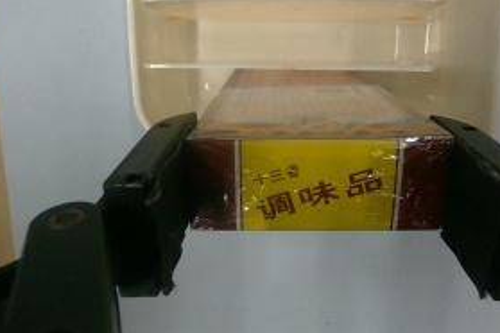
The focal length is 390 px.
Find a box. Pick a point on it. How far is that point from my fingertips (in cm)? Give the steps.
Where the fingertips would meet: at (302, 147), depth ~ 11.2 cm
Box: at (318, 156), depth ~ 7.2 cm
Forward = object depth - fingertip depth = 7.2 - 11.2 = -4.0 cm
Right of the fingertips ~ 0.0 cm
Down from the fingertips ~ -0.1 cm
Straight-line distance = sqrt(forward**2 + right**2 + down**2) = sqrt((-4.0)**2 + 0.0**2 + (-0.1)**2) = 4.0 cm
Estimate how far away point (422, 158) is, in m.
0.075
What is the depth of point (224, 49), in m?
0.222
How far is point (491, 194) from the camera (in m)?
0.068
